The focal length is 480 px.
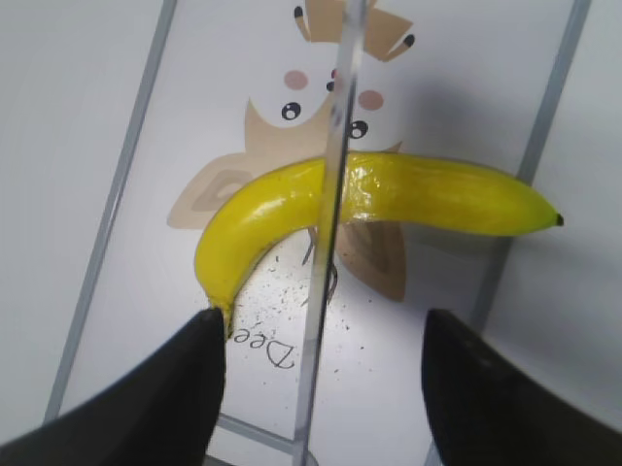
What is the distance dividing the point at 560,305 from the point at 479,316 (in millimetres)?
41

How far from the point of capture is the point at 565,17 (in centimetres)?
24.1

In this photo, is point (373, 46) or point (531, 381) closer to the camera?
point (531, 381)

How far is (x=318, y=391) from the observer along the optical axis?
0.887 ft

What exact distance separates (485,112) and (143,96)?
0.628 ft

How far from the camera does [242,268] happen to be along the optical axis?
0.250m

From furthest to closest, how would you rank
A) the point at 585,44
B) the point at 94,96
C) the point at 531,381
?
1. the point at 94,96
2. the point at 585,44
3. the point at 531,381

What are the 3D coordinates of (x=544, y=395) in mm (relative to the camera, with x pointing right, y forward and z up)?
(39, 80, -30)

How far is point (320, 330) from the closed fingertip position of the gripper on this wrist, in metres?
0.151

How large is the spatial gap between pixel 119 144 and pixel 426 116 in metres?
0.178

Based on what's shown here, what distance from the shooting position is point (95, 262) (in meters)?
0.291

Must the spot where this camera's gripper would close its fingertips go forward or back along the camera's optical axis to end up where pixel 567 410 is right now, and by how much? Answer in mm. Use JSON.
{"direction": "back", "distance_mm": 44}

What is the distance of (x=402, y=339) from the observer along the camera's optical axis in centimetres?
26.1

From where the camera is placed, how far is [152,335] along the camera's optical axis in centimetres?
28.7

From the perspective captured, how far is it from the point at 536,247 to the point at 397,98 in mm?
107

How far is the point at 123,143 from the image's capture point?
0.284 metres

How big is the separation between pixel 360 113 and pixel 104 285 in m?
0.183

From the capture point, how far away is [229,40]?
26.8 centimetres

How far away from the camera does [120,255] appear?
28.7 centimetres

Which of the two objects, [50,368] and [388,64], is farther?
[50,368]

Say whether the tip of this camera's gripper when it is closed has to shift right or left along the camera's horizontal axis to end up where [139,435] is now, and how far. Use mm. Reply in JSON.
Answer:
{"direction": "left", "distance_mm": 32}

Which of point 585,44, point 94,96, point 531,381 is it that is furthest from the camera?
point 94,96

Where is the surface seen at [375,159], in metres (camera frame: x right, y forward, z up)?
(0.030, 0.232, 0.029)

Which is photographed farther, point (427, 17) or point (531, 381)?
point (427, 17)

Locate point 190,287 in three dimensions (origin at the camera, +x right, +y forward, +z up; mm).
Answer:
(-72, 281, -40)

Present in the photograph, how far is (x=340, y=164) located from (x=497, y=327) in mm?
122

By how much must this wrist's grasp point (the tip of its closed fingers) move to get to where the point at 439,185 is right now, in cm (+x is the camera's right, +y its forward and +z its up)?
(5.7, 10.4, 4.8)
